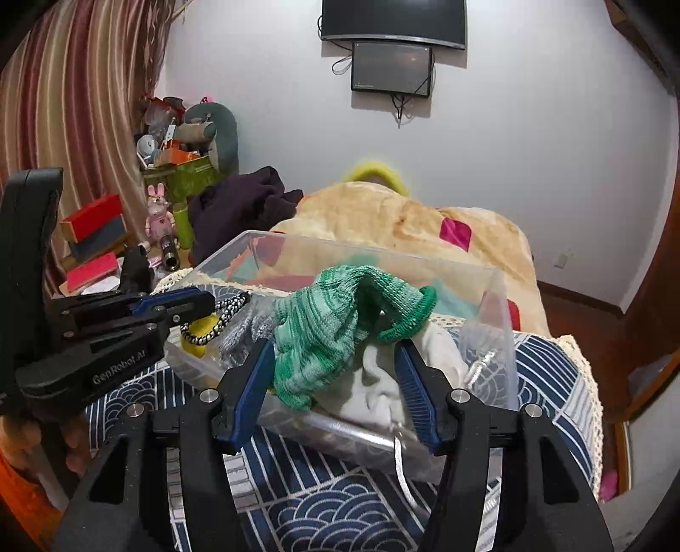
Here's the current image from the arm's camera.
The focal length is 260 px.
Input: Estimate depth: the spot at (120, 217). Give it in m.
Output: 0.816 m.
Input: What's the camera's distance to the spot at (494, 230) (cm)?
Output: 59.8 cm.
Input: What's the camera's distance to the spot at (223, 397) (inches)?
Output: 2.9 in.
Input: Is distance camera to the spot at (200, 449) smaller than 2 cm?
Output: No.
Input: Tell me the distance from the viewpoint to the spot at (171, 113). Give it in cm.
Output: 127.2 cm.
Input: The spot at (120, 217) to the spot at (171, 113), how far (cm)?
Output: 102.2 cm.
